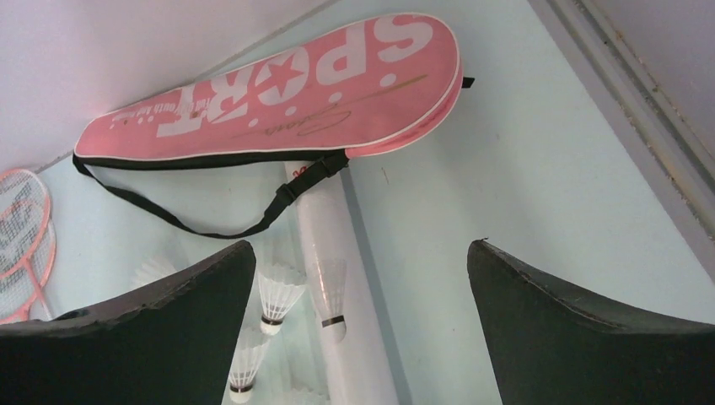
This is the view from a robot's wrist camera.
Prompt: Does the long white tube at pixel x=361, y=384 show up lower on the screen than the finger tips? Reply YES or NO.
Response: YES

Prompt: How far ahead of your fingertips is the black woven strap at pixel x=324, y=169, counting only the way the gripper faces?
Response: 204 millimetres

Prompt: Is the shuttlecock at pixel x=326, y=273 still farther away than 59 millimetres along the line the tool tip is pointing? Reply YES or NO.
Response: YES

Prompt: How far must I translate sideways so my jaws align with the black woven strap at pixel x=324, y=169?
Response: 39 millimetres to the left

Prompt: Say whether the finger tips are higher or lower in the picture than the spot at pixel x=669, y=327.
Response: higher

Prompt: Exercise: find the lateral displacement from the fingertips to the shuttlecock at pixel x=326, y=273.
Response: 35 millimetres to the left

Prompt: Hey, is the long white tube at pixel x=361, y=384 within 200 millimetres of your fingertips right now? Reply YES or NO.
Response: NO

